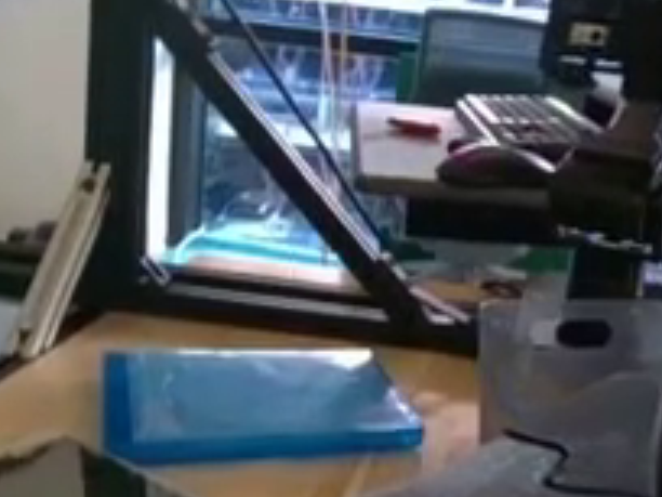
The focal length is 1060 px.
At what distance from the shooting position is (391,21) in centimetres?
345.0

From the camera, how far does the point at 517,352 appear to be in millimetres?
545

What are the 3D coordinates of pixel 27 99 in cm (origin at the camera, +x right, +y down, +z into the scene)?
(-86.8, -44.4, 335.5)

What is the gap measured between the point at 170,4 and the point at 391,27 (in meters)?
2.71

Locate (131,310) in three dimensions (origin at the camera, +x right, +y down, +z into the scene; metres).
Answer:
(-0.146, 0.047, 0.850)

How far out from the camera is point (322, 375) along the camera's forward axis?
0.70m

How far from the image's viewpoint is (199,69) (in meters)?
0.82

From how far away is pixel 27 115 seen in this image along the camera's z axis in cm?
336.7

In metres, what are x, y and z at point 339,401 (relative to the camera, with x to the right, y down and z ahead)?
(0.008, 0.094, 0.661)

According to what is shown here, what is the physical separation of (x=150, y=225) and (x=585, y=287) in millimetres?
350

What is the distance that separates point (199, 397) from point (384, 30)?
9.603 ft

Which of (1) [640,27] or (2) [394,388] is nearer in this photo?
(1) [640,27]

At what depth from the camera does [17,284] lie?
2.892ft

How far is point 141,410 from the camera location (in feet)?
2.09

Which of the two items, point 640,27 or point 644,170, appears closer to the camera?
point 640,27

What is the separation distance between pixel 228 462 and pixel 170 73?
1.242 ft

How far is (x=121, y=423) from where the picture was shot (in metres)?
0.62

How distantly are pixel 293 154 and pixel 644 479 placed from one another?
2.462 feet

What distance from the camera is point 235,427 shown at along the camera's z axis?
619 mm

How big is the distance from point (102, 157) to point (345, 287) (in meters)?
0.21
